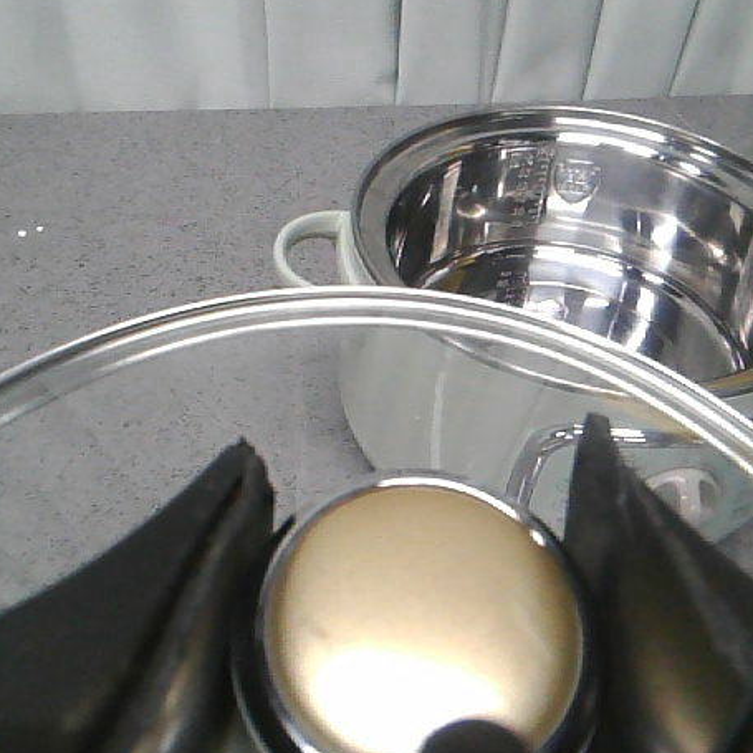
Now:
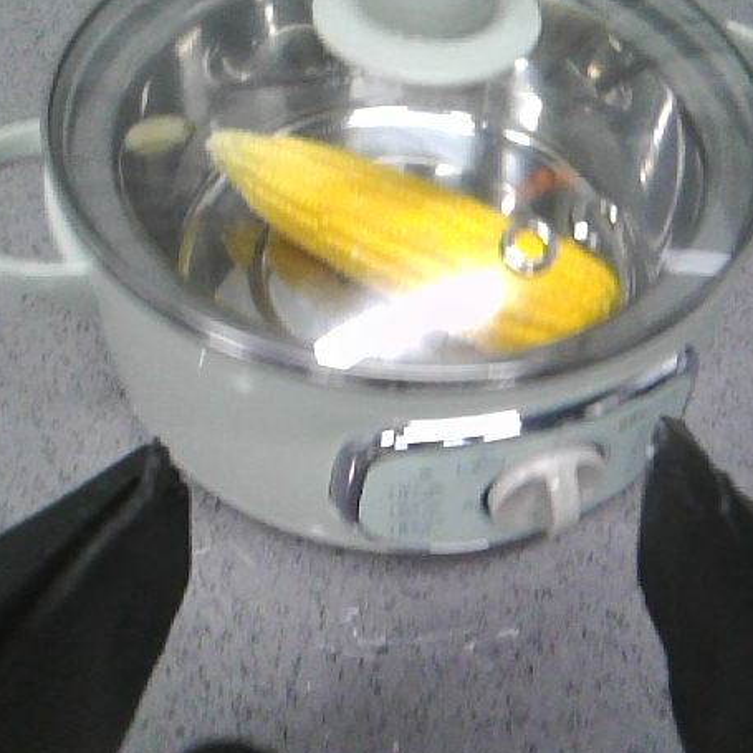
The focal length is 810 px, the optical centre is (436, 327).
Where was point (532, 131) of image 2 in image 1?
[664, 275]
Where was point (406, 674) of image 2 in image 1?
hidden
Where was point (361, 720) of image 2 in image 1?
hidden
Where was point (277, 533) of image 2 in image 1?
hidden
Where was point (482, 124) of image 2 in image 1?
[627, 267]
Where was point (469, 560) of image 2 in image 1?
hidden
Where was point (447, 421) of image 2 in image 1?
hidden
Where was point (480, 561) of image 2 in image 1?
hidden
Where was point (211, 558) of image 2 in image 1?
hidden
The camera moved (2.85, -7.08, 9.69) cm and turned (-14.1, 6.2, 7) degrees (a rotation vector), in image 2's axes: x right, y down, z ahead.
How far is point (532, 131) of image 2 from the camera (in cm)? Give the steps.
Match in image 1: (664, 275)
Lens distortion: small
Corrected for the turn = (664, 275) rotated by (14.1, -6.2, -7) degrees = (560, 48)
Parallax in y = 48 − 131 = -83 px
Pixels from centre = 48 − 327 = -279 px
Depth = (focal length × move down − pixels from centre × move ahead) / parallax = (810 × (-7.08) − (-279) × 9.69) / (-83) = (-5734.8 − (-2703.51)) / (-83) = -3031.29 / (-83) = 36.5 cm
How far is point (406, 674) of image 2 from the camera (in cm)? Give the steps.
Match in image 1: hidden, so can't triangulate
Estimated depth ≈ 29.1 cm
